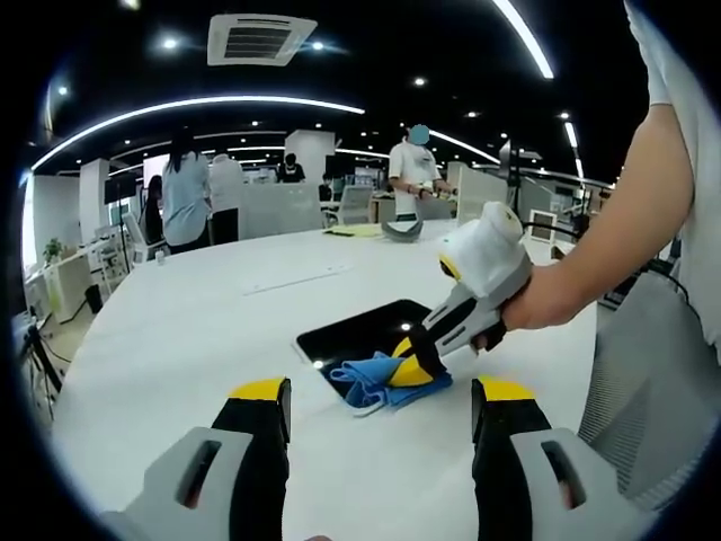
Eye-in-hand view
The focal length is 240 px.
| depth to pixel (299, 229) | 1.22m. |
| true distance pixel (299, 229) to pixel (399, 197) | 0.89m. |
| lens-to-pixel (399, 197) distance | 1.78m. |
